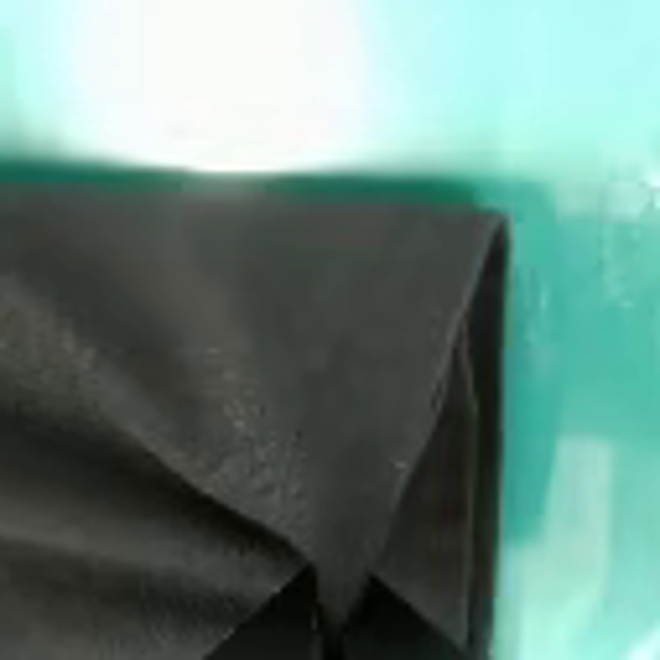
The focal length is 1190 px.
Prompt: Range to the surface at <23, 44>? In cm, please. Digits only.
Response: 22.1

Prompt: What's the camera depth reading for the surface at <615, 496>? In cm, please. Digits only.
Response: 20.8

Prompt: Compute the depth of the surface at <381, 163> in camera coordinates. In cm, please. Digits only.
Response: 20.6

Prompt: So how far away from us is the surface at <543, 262> in this picture? In cm, please. Digits only.
Response: 20.2

Prompt: what is distance between the surface at <615, 496> and the surface at <38, 127>
In cm, please. Digits only.
Response: 12.5

Prompt: How far does the surface at <537, 304> sit from the surface at <23, 44>? In cm, please. Digits only.
Response: 10.5

